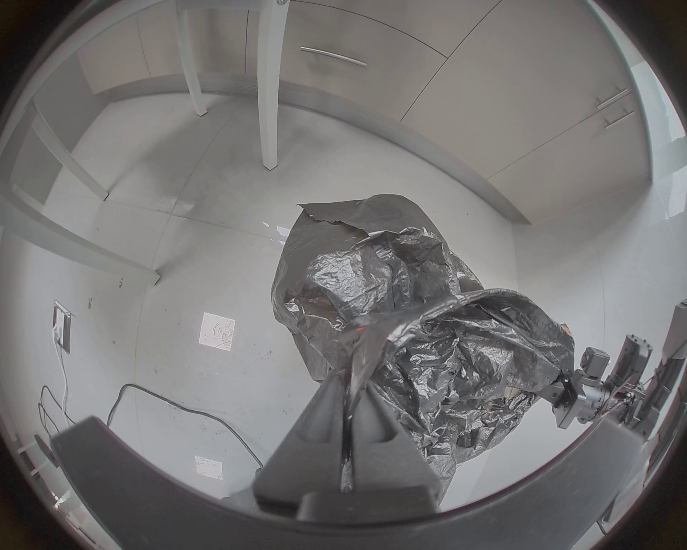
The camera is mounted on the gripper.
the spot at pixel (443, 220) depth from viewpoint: 22in
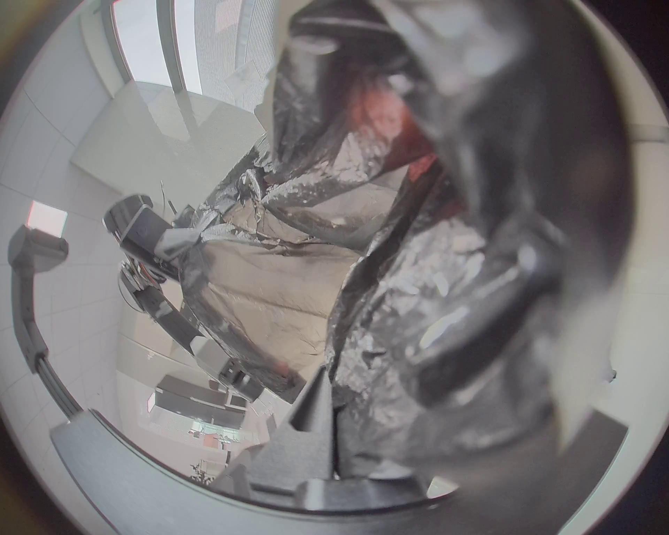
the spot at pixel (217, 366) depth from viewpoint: 15in
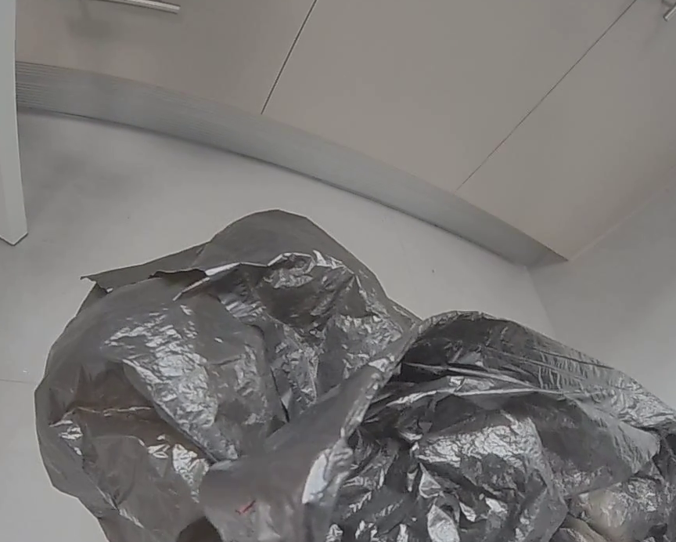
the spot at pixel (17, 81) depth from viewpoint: 20in
